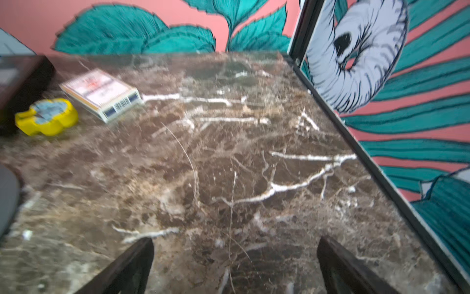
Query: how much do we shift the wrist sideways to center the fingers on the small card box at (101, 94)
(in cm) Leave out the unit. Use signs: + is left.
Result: 18.6
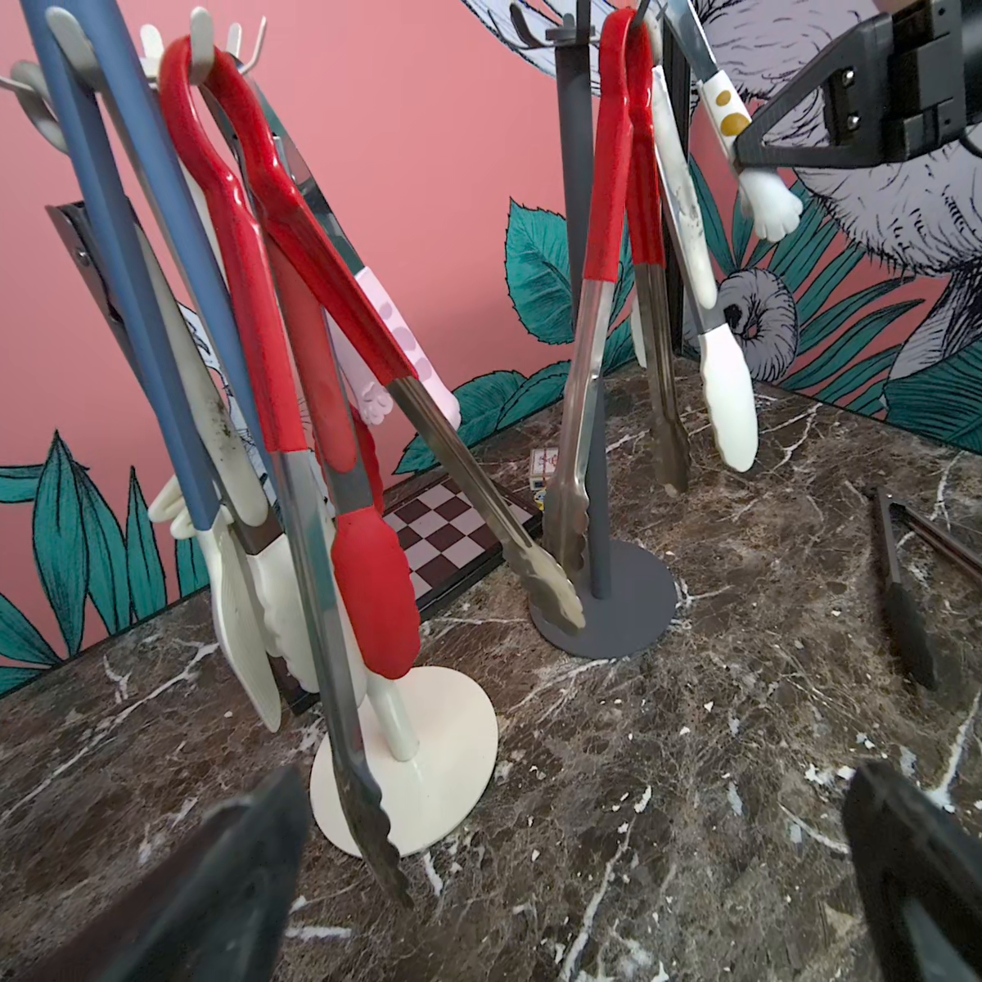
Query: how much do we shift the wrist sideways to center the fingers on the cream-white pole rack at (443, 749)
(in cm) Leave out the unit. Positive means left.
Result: 9.5
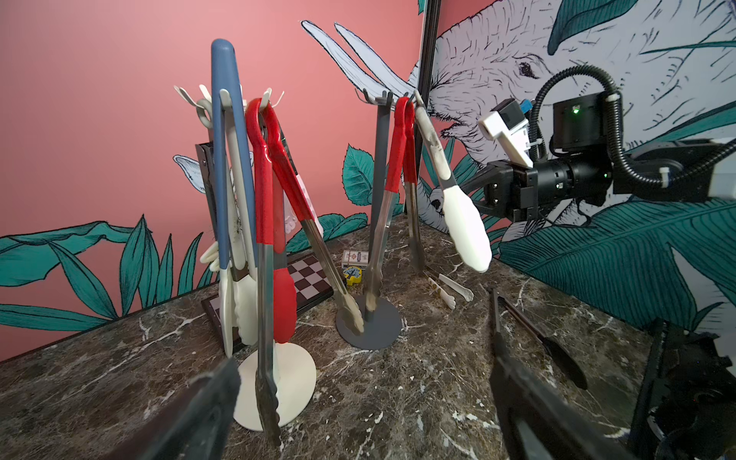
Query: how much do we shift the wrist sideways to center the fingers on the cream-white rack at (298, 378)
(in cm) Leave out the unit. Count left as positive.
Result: 10.8
